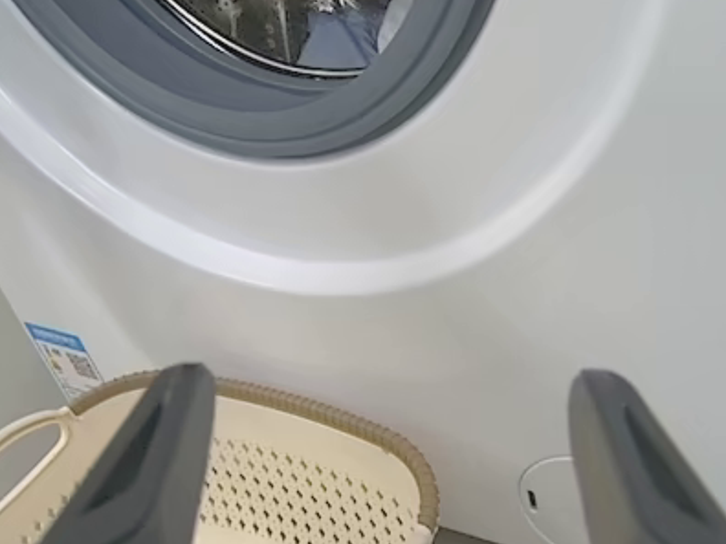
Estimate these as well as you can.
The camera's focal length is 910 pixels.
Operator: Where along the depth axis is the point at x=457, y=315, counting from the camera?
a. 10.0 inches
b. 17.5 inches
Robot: b
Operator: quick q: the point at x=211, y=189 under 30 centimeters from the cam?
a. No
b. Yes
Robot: a
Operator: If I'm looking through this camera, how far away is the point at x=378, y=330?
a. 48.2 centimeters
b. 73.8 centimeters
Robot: a
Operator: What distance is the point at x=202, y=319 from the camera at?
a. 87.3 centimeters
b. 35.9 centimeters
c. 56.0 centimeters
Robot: c
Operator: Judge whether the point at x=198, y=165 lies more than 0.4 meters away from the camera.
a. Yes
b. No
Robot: a
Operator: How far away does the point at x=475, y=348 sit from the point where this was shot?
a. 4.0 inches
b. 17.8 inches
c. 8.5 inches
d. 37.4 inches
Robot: b
